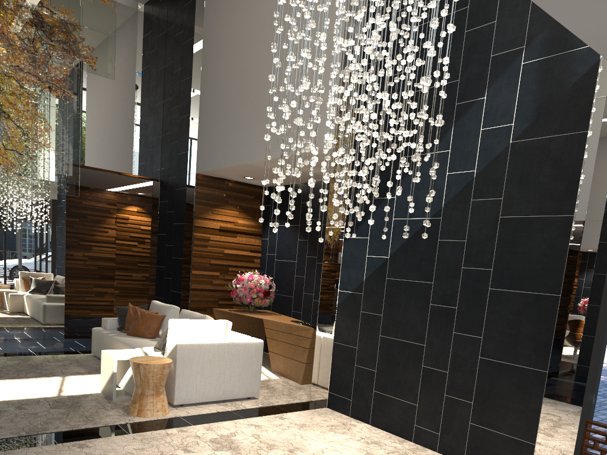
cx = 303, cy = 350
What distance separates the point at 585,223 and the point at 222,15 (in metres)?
6.09

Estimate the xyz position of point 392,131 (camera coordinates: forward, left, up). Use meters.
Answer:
(3.67, -0.64, 1.57)

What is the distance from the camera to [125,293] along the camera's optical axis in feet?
38.9

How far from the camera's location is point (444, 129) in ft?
14.3

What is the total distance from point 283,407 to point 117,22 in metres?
6.88

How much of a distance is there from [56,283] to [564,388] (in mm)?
7521

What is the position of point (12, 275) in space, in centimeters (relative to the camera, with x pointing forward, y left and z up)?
(780, 445, 114)

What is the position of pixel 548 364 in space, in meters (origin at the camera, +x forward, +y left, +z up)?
(3.73, -1.79, -0.10)

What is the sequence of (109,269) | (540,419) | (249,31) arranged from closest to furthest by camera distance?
(540,419) < (249,31) < (109,269)

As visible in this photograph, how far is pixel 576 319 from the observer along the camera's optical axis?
356 cm

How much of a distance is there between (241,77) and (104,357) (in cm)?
418

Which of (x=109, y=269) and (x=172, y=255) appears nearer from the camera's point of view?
(x=172, y=255)

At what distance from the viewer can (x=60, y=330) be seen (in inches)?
329

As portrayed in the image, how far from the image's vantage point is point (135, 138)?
8559mm

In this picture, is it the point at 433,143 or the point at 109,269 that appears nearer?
the point at 433,143

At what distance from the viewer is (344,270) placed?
538 centimetres

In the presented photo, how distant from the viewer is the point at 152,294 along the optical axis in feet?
30.7

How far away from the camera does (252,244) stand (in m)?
8.72

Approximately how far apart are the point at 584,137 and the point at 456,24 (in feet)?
5.21

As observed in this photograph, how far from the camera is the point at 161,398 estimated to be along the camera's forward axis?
4.84 m

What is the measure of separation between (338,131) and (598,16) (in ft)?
10.6

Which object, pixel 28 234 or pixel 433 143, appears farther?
pixel 28 234

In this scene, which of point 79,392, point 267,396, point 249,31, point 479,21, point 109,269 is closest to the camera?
point 479,21
